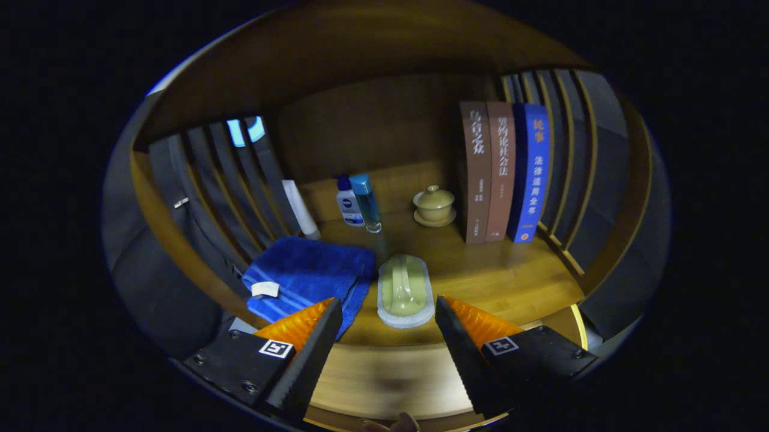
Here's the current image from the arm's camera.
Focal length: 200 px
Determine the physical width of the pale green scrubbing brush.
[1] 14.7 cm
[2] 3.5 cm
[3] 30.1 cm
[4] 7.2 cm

4

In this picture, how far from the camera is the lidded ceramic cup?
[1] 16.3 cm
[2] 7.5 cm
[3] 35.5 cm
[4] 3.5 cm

3

